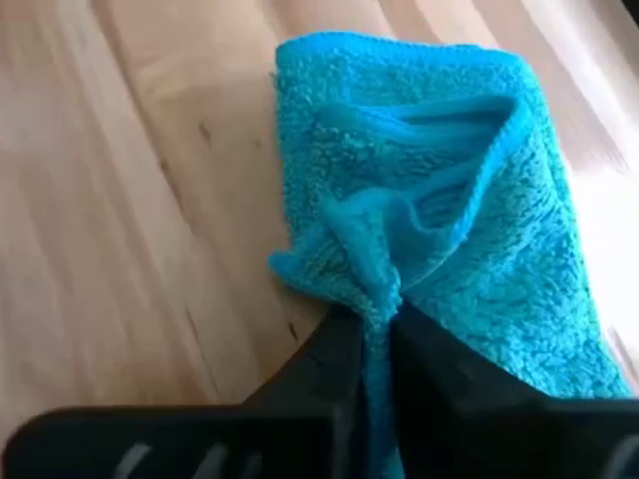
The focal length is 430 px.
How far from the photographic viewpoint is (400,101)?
0.122 meters

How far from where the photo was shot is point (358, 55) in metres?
0.123

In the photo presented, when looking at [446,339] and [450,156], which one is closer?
[446,339]

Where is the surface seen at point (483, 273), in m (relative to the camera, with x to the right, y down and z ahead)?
(0.042, 0.009, 0.110)

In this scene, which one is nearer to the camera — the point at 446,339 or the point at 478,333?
the point at 446,339

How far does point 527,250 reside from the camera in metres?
0.114

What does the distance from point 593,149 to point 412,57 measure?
0.264 feet

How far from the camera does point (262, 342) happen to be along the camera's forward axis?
10.6 cm

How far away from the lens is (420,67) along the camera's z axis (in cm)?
12.4

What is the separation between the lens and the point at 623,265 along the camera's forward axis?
0.142 metres

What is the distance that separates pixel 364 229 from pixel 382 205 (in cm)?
1.0

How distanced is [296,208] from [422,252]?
0.035 m

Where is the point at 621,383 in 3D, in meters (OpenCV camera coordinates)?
(0.083, 0.040, 0.114)

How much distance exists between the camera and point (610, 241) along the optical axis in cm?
14.3

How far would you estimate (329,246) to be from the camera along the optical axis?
0.106m

